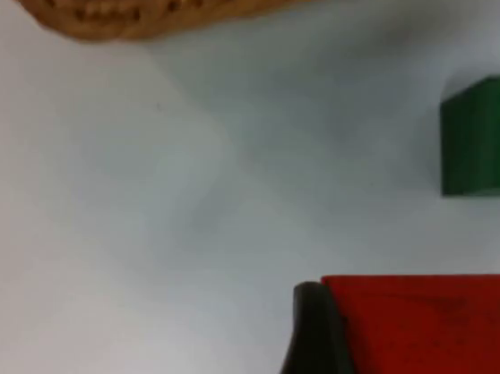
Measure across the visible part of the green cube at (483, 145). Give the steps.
Actual span ≈ 5.1 cm
Edges: (483, 80), (483, 195)
Span in pixels = 195 - 80 = 115 px
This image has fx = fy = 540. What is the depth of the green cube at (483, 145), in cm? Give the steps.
Depth = focal length * actual span / span in pixels = 540 * 5.1 / 115 = 23.9 cm
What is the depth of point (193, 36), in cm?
28.1
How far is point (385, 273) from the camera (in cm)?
27.4
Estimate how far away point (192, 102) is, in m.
0.277
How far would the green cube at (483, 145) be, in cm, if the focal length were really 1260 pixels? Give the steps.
Depth = focal length * actual span / span in pixels = 1260 * 5.1 / 115 = 55.9 cm
